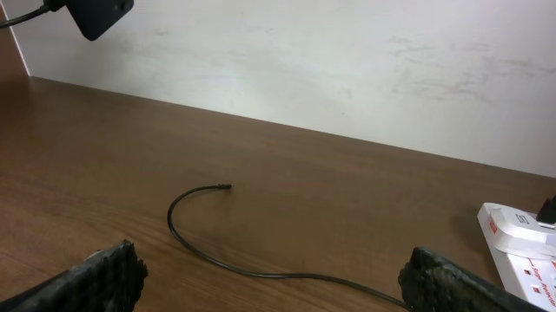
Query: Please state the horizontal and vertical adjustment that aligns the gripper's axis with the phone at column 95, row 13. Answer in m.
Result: Left 0.196 m, up 0.086 m
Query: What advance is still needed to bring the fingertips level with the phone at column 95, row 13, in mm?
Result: 265 mm
